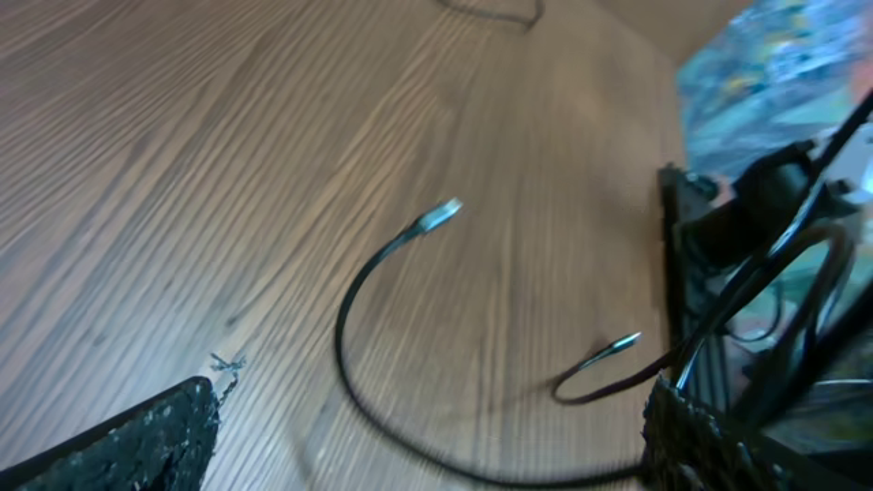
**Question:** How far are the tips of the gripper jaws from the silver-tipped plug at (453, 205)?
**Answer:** Around 12.5 inches, I'd say.

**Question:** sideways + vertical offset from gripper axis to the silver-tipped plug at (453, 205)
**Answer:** Shift 0.6 inches right and 2.9 inches down.

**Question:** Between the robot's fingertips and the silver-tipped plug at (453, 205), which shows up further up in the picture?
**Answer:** In the picture, the silver-tipped plug at (453, 205) appears further up.

